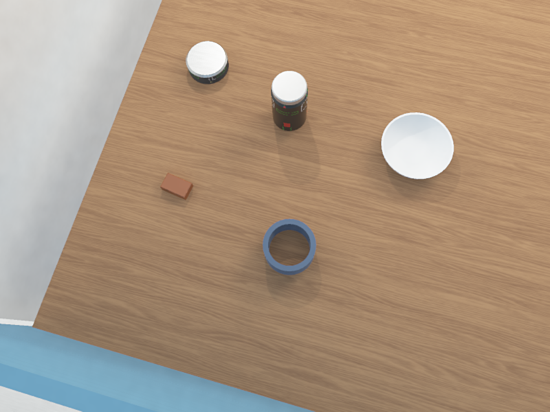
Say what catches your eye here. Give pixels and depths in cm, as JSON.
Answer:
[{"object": "can", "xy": [207, 62], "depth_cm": 98.8}, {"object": "jar", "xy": [289, 100], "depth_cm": 86.1}, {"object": "bowl", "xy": [417, 145], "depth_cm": 95.7}, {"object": "block", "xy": [177, 186], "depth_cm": 93.4}]

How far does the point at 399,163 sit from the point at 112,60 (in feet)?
2.590

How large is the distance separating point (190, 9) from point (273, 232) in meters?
0.542

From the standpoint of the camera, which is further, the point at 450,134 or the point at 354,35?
the point at 354,35

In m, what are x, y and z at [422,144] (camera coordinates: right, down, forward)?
(0.290, -0.121, 0.958)

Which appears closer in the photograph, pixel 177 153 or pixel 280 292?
pixel 280 292

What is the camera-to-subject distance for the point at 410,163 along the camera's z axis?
0.947 meters

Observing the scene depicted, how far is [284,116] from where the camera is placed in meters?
0.913

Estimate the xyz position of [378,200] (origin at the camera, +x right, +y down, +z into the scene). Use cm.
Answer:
(19.8, -1.0, 93.3)

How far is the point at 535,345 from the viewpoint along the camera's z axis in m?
0.852

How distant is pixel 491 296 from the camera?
877mm

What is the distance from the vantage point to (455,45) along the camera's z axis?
1.021m

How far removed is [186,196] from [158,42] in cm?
36.0

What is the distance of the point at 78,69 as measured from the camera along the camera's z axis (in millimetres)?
1121

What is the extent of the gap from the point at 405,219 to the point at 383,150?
13.8cm

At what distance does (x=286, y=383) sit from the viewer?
2.779 ft

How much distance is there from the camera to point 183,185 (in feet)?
3.064

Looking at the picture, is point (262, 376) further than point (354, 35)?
No
